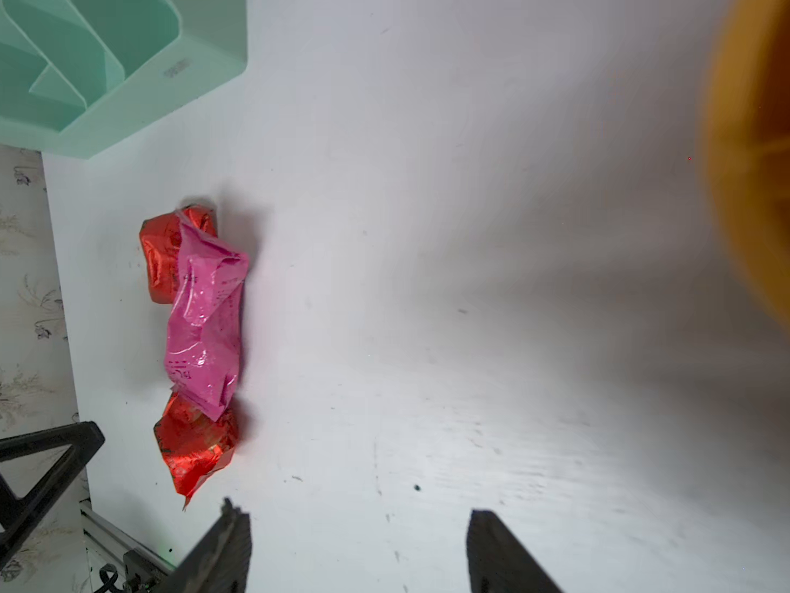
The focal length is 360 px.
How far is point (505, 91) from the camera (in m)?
0.134
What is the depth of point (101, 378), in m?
0.421
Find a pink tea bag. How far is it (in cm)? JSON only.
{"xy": [202, 357], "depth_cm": 22.7}
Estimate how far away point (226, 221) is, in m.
0.246
